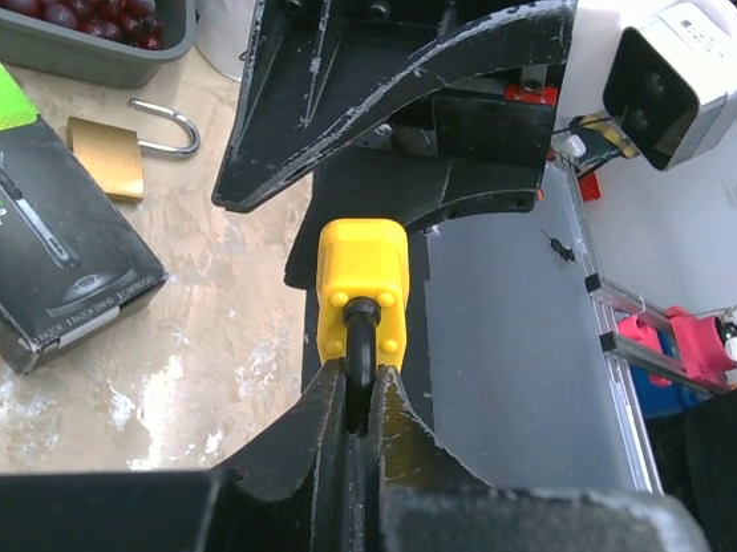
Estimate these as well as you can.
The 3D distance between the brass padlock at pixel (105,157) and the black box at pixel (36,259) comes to 129 mm.
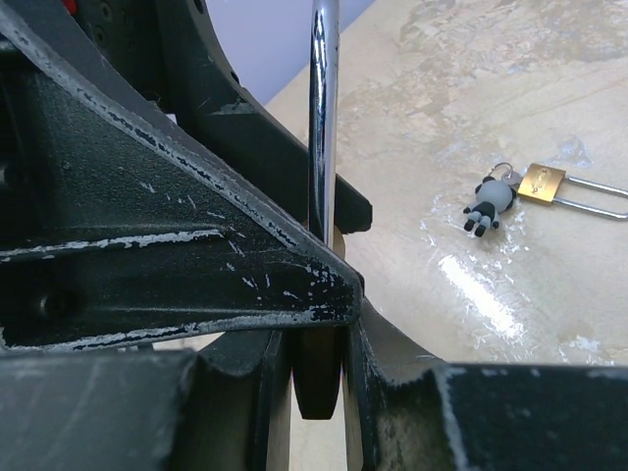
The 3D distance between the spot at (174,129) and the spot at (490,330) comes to 276 mm.
